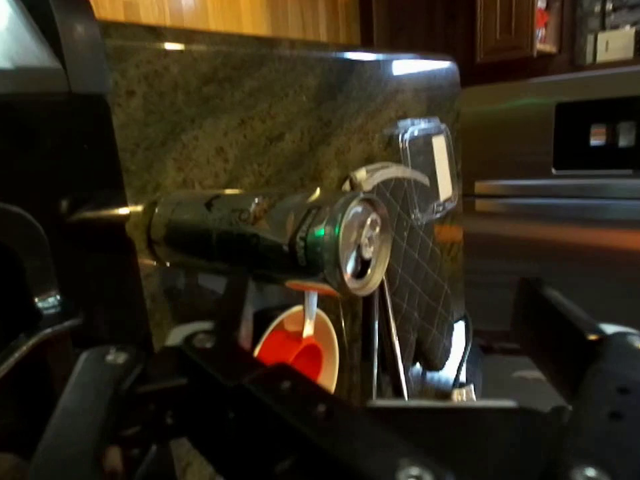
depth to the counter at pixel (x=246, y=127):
397 mm
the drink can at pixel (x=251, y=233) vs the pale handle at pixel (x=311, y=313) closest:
the drink can
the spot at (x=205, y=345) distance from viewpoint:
112 mm
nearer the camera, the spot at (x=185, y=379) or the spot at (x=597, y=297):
the spot at (x=185, y=379)
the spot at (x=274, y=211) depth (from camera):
271 mm
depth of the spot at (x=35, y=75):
261 mm
